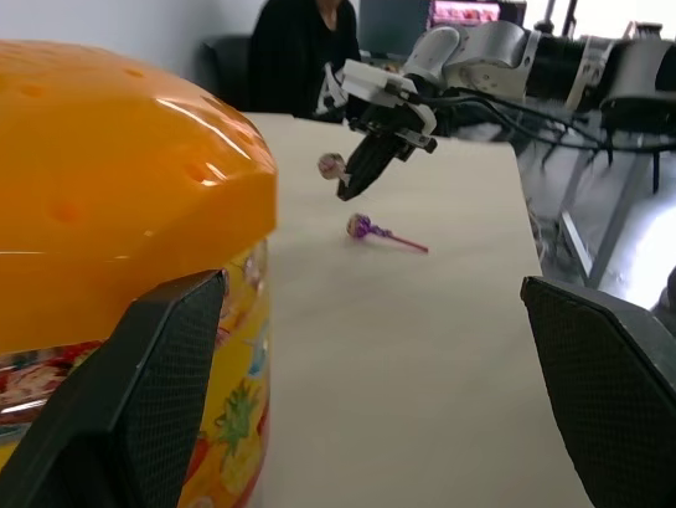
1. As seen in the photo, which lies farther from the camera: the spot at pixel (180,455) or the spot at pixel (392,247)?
The spot at pixel (392,247)
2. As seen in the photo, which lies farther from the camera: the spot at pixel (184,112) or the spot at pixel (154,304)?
The spot at pixel (184,112)
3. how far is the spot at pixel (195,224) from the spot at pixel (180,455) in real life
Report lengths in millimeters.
~44 mm
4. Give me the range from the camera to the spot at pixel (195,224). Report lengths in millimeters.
~98 mm
